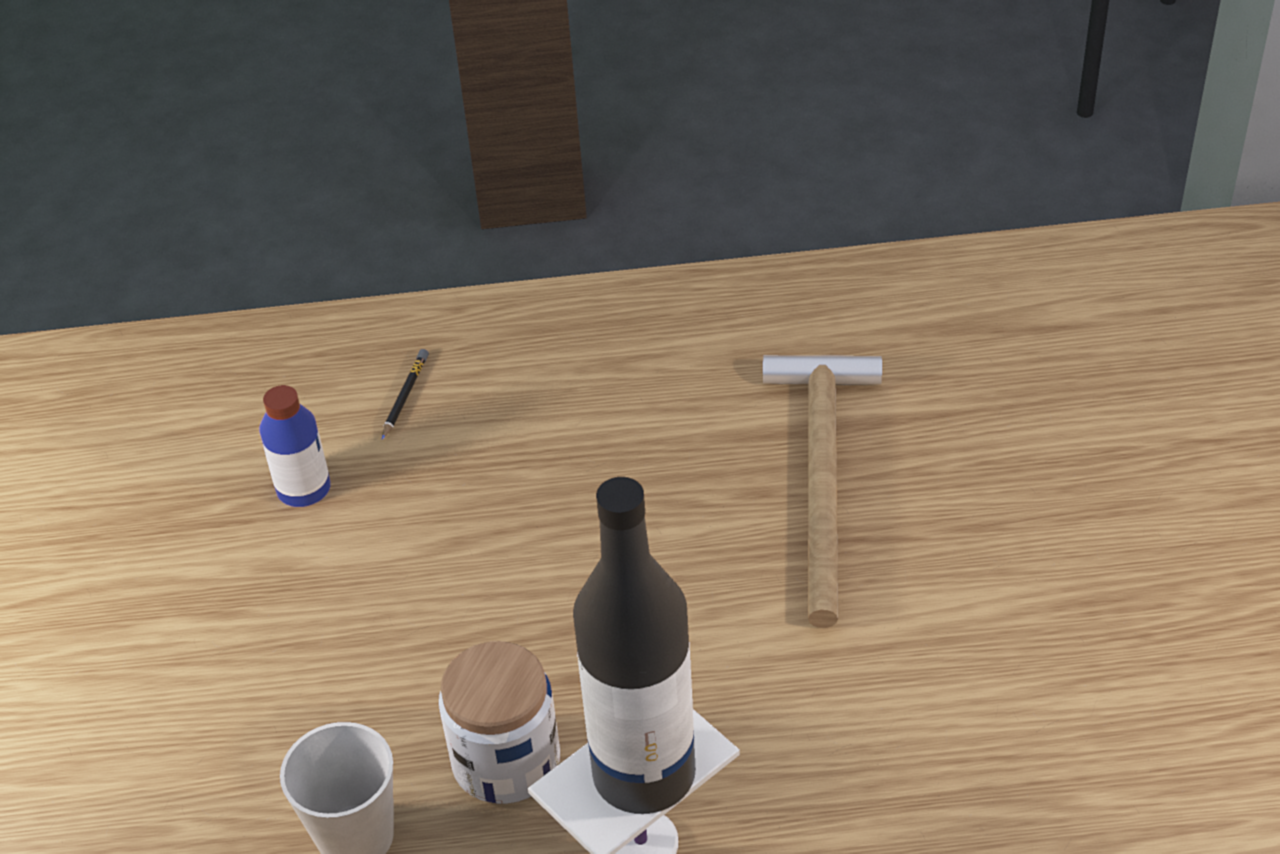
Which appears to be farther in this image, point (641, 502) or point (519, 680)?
point (519, 680)

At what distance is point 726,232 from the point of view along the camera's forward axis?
10.486ft

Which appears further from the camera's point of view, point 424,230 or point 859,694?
point 424,230

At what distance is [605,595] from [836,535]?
0.473m

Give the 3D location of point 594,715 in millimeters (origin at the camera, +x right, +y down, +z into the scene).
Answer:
(-31, 197, 1344)

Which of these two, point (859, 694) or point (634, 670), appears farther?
point (859, 694)

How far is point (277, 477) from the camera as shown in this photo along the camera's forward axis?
1.750 metres

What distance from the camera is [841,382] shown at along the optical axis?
1.834m

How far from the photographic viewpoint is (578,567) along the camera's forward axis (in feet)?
5.598

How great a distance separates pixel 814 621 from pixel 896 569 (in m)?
0.097

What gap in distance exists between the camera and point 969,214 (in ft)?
10.488

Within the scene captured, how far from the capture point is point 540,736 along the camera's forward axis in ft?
4.920

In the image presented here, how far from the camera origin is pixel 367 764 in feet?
4.955

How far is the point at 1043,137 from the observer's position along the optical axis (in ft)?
10.911

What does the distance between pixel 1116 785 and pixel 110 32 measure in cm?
274.8

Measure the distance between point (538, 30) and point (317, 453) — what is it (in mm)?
1374

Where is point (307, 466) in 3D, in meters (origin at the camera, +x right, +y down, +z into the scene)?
(-0.294, 0.035, 1.740)
